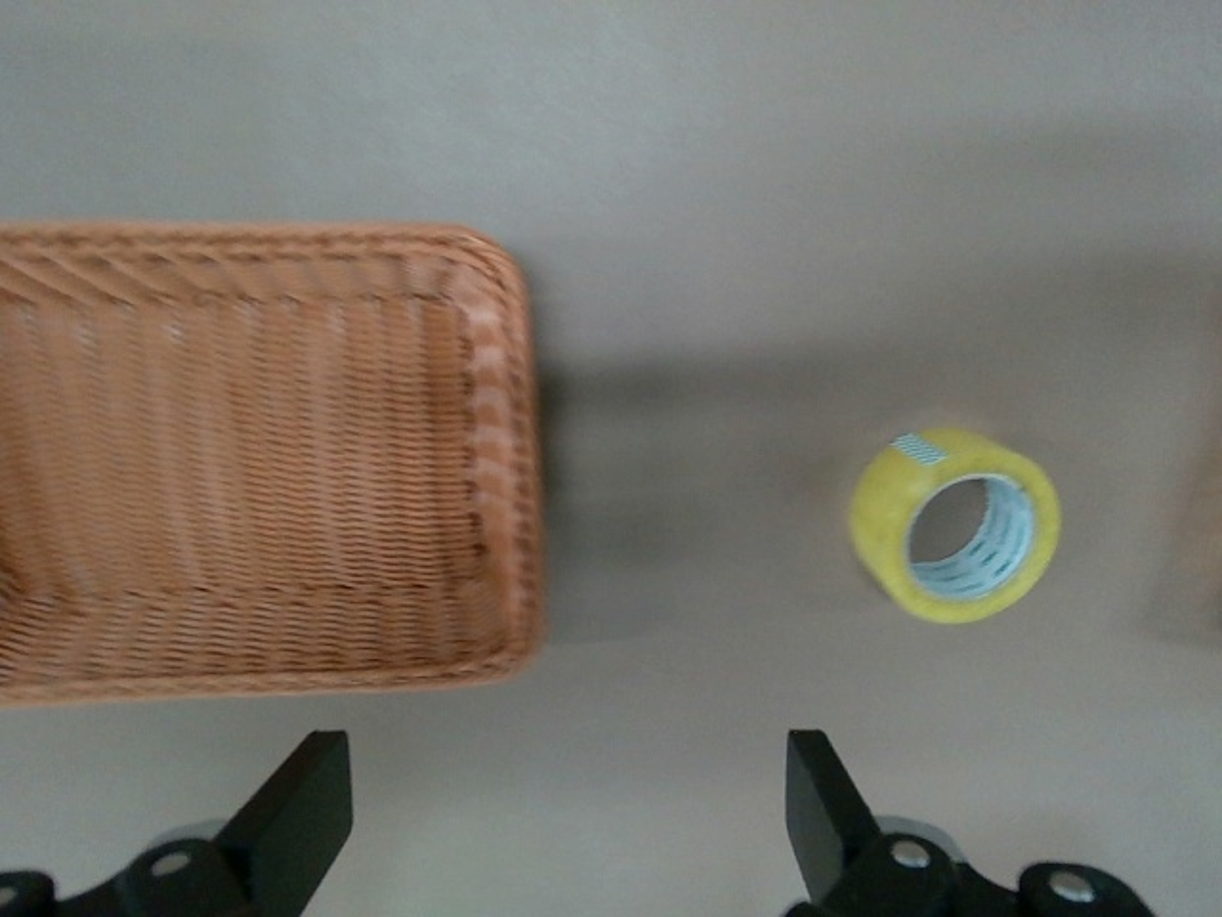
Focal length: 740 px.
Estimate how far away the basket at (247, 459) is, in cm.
38.6
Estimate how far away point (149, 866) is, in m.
0.10
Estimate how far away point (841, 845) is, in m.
0.11
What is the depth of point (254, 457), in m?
0.42
